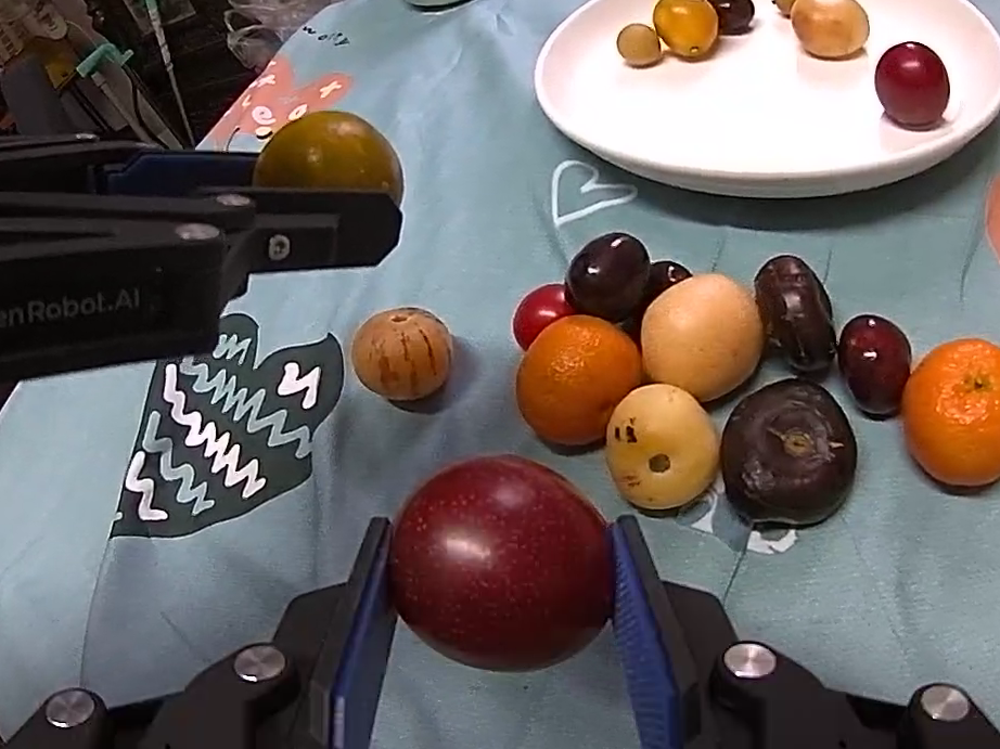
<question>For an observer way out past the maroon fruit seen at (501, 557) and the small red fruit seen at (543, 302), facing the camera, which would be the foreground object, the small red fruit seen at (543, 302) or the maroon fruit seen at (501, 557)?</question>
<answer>the small red fruit</answer>
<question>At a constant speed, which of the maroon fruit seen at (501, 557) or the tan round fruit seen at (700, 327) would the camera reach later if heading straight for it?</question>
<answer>the tan round fruit</answer>
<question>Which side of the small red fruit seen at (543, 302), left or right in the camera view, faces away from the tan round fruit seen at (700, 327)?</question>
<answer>left</answer>
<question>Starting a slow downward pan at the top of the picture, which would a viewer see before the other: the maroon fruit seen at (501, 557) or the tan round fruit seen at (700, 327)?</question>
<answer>the tan round fruit</answer>
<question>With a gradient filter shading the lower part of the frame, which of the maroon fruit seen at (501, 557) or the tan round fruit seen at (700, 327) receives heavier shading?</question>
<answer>the maroon fruit</answer>
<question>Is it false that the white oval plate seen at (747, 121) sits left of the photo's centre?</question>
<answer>yes</answer>
